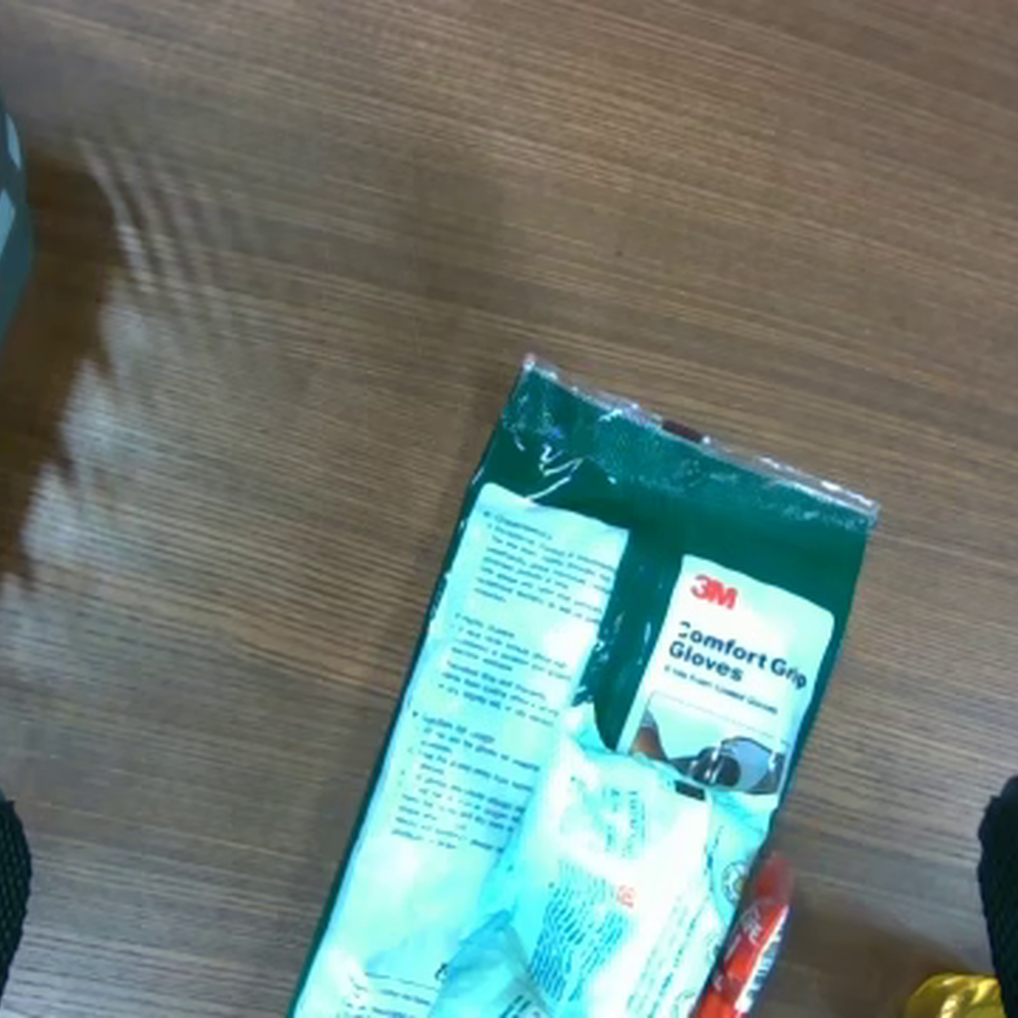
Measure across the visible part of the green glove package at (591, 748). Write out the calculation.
Actual span ≈ 12.4 cm
Endpoints: (408, 686), (772, 810)
Span in pixels = √((772 − 408)² + (810 − 686)²) = 385 px
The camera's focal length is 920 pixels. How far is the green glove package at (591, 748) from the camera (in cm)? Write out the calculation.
Distance from the camera = focal length × actual span / span in pixels = 920 × 12.4 / 385 = 29.6 cm
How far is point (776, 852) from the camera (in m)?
0.313
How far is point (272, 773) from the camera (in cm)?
29.5
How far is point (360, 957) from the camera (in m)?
0.274
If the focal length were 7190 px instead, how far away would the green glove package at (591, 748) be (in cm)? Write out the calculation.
Distance from the camera = focal length × actual span / span in pixels = 7190 × 12.4 / 385 = 231.6 cm
